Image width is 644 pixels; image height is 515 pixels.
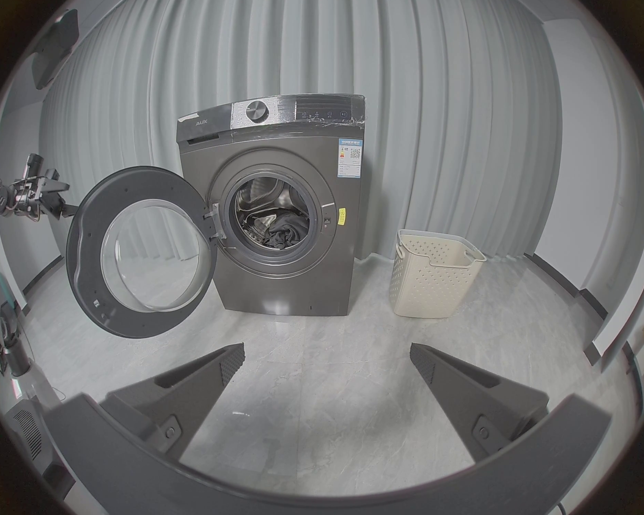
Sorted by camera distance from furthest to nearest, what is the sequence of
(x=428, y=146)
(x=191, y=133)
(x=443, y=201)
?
1. (x=443, y=201)
2. (x=428, y=146)
3. (x=191, y=133)

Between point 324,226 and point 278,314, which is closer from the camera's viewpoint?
point 324,226

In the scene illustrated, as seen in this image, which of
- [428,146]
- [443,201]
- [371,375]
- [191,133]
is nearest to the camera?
[191,133]

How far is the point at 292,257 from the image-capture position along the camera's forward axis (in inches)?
25.18

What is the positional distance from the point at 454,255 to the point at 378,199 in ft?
1.815

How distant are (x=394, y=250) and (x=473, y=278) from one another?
24.73 inches

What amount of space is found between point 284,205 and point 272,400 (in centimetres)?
76.5

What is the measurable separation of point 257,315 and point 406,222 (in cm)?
106.4

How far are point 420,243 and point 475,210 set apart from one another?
2.407 ft

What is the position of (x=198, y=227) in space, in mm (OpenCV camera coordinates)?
(-385, -94, 488)

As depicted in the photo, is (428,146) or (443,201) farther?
(443,201)

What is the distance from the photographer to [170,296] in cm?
87.0

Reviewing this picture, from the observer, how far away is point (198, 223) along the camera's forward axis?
1.595ft

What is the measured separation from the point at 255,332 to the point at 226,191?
577mm

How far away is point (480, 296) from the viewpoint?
868mm

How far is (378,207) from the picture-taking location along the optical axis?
3.564ft

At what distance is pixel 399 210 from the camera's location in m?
1.079

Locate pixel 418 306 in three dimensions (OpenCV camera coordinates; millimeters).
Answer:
(439, 226, 738)

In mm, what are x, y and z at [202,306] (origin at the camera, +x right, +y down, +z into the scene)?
(-635, 264, 827)

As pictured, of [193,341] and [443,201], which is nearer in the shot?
[193,341]

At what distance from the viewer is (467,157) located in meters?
0.869

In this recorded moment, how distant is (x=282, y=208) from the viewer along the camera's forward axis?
778mm

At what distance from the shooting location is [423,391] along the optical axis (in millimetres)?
480
